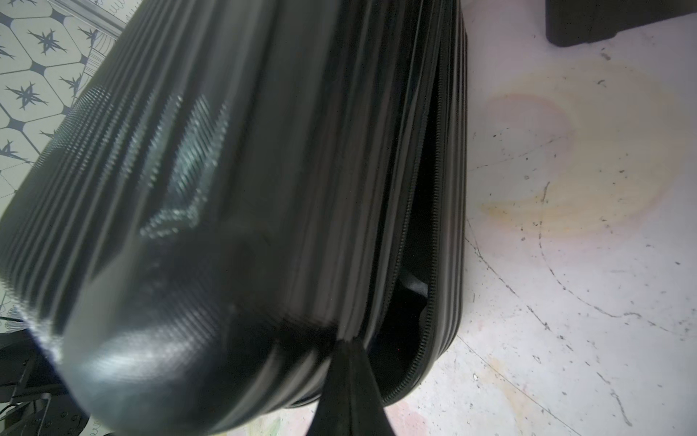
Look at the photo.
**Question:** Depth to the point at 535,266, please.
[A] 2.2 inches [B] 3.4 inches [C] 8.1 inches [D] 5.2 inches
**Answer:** C

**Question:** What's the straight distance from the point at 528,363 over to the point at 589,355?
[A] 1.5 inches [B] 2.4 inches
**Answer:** A

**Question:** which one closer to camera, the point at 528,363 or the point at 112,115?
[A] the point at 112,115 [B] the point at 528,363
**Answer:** A

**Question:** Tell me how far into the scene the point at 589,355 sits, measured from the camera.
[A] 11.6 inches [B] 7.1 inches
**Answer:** B

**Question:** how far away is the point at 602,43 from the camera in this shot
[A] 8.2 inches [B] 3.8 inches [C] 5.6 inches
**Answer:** A

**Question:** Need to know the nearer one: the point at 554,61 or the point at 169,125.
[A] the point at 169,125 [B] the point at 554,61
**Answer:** A

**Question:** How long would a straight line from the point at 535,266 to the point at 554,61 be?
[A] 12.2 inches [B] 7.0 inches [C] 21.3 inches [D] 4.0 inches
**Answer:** B

